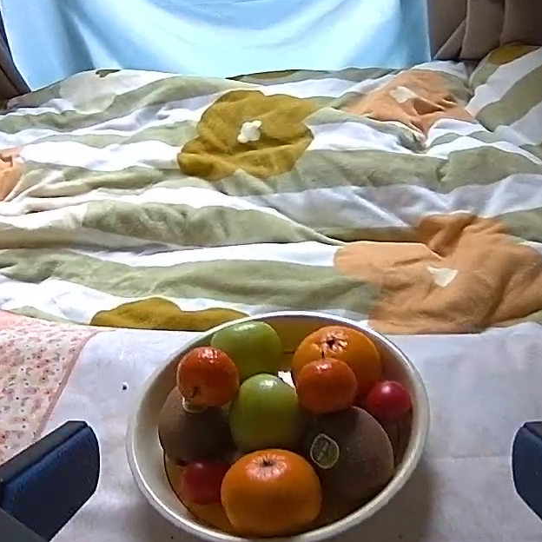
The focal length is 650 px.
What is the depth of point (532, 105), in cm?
112.3
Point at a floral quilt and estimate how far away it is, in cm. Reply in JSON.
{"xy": [274, 193], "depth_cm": 102.1}
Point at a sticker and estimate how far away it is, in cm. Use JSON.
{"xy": [323, 452], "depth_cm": 38.5}
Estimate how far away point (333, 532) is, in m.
0.347
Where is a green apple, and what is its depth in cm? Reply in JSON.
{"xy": [266, 410], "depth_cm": 40.3}
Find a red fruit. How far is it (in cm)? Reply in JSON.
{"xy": [389, 401], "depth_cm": 41.4}
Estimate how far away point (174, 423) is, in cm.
42.0
